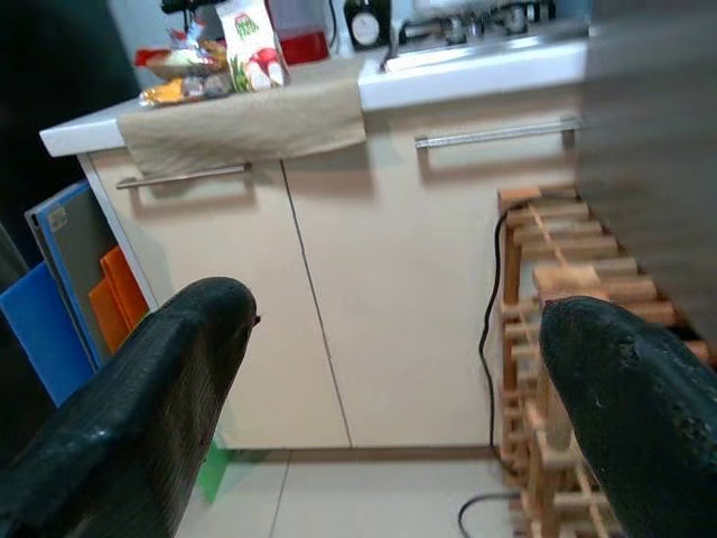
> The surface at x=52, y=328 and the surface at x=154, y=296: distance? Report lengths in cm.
15.2 centimetres
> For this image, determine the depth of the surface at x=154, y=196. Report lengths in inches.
26.6 inches
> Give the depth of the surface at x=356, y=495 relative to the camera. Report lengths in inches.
35.1 inches
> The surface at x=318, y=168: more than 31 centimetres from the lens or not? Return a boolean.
true
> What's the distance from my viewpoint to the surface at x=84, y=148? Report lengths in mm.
645 millimetres
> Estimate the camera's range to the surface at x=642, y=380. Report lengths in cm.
6.8 centimetres
